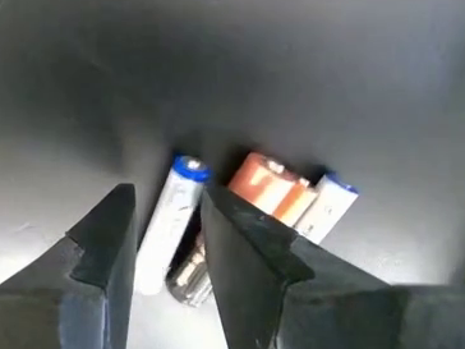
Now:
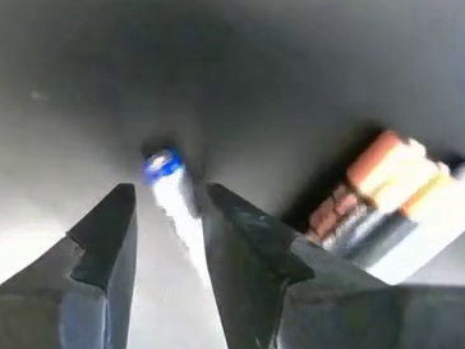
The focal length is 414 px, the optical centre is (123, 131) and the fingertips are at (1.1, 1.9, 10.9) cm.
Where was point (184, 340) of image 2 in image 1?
out of view
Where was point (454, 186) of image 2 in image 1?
[313, 197]
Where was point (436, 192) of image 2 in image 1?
[300, 204]
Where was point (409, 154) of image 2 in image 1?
[271, 172]
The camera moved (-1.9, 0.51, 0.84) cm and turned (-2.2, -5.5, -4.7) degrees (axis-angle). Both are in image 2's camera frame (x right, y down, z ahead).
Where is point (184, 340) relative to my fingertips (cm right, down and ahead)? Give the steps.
Match in image 1: out of view, so can't triangulate
Depth ≈ 15.0 cm
Right of the camera = (x - centre x) × depth / focal length = (184 - 123) × 15.0 / 414 = 2.2 cm
Down from the camera = (y - centre y) × depth / focal length = (340 - 131) × 15.0 / 414 = 7.6 cm
Offset = (right, down, depth) - fingertips = (2.2, 7.6, 15.0) - (1.1, 1.9, 10.9) = (1.1, 5.7, 4.1) cm
Is that point where the fingertips would close? no
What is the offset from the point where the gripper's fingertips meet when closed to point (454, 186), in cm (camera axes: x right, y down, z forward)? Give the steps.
Match in image 1: (313, 197)
Lens distortion: small
With the camera's turn undone = (313, 197) rotated by (2.2, 5.5, 4.7) degrees = (356, 201)
Disparity in x = 356 - 454 = -98 px
Pixels from centre = 356 - 123 = 233 px
Depth = (focal length × move right - pixels from centre × move ahead) / disparity = (414 × (-1.9) - 233 × 0.84) / (-98) = (-786.6 - 195.72) / (-98) = -982.32 / (-98) = 10.0 cm
Right of the camera = (x - centre x) × depth / focal length = (454 - 123) × 10.0 / 414 = 8.0 cm
Down from the camera = (y - centre y) × depth / focal length = (186 - 131) × 10.0 / 414 = 1.3 cm
Offset = (right, down, depth) - fingertips = (8.0, 1.3, 10.0) - (1.1, 1.9, 10.9) = (6.9, -0.6, -0.9) cm
Is that point where the fingertips would close? no
